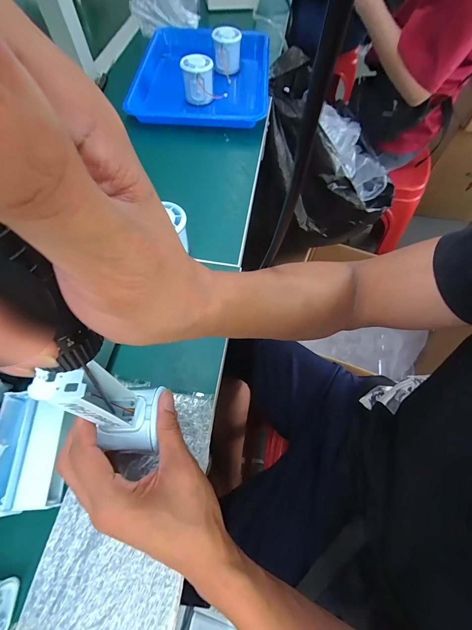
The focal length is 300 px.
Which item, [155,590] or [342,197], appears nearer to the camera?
[155,590]

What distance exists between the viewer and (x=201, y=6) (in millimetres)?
811

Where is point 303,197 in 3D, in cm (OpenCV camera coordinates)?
(16.6, -28.7, 72.3)

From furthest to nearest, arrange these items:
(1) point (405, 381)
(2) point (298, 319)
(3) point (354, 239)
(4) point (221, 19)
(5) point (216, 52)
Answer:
(3) point (354, 239)
(4) point (221, 19)
(5) point (216, 52)
(1) point (405, 381)
(2) point (298, 319)

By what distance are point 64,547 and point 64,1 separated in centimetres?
74.9

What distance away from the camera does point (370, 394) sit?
1.508 ft

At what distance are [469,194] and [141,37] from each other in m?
1.45

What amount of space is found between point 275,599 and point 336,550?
7.00 inches

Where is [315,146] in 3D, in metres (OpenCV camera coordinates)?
(0.165, -0.350, 0.614)

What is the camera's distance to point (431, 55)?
59.0 centimetres

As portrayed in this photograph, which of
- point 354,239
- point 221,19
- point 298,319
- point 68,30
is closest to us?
point 298,319

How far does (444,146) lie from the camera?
3.967ft

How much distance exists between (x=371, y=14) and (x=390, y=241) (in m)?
0.63

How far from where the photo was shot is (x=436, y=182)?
1323mm

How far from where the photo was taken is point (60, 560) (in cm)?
25.0

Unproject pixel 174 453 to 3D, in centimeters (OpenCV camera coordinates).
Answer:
(-4.8, 10.9, 23.4)

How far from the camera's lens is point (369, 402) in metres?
0.45

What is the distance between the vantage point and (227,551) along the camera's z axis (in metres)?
0.22

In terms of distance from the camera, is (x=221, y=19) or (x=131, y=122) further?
(x=221, y=19)

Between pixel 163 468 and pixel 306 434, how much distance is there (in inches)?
13.39

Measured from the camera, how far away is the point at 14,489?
256 mm

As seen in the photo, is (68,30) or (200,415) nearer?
(200,415)

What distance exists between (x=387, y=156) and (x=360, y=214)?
0.28 m
